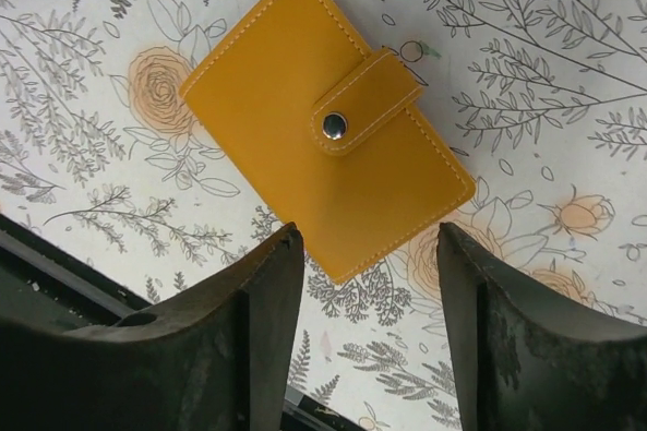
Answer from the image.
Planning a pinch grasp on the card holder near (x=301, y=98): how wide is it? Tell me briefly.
Roughly 103 millimetres.
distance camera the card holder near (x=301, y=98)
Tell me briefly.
Around 176 millimetres.
